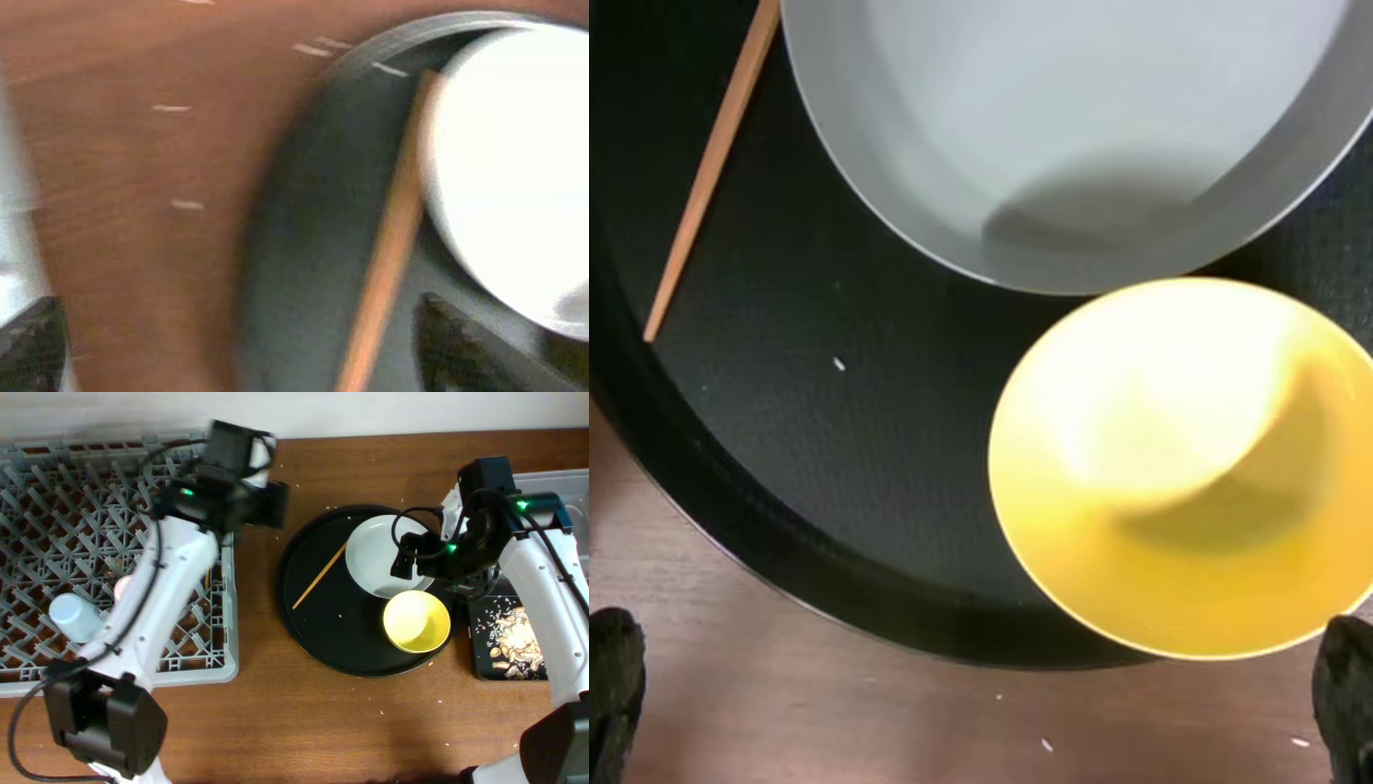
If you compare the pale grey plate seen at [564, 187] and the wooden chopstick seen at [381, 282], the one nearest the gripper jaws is the wooden chopstick.
